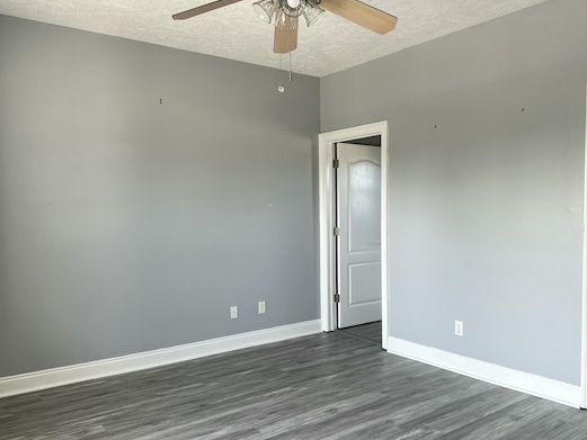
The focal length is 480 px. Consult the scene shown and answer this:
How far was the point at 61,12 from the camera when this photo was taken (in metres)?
3.57

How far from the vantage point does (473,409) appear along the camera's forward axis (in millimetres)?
3188

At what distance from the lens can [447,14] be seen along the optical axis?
3.50m

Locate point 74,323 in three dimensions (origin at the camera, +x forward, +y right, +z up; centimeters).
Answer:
(389, -172, -82)

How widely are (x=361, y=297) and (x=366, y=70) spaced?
2491 mm

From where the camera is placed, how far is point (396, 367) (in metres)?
4.08

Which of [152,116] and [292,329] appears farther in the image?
[292,329]

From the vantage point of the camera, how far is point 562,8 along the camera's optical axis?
3.20 meters

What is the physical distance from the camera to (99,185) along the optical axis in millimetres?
4001

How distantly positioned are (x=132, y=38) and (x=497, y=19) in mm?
2913

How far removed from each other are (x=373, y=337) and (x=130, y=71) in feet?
11.3

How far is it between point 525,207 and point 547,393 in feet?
4.33

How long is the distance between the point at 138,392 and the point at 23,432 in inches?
31.9

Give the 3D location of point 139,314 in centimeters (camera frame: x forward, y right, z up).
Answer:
(418, -131, -81)

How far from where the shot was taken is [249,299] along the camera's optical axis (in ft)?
15.7

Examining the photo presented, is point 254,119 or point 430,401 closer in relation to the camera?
point 430,401

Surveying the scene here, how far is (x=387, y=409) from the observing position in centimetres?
323

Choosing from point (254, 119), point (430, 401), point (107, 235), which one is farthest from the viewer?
point (254, 119)

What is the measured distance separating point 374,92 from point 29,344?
3.64 meters

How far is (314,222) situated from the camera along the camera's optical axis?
5277mm

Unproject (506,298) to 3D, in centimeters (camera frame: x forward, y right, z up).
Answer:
(356, 160, -59)

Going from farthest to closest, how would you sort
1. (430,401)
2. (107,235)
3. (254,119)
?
(254,119) → (107,235) → (430,401)

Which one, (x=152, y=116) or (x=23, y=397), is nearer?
(x=23, y=397)
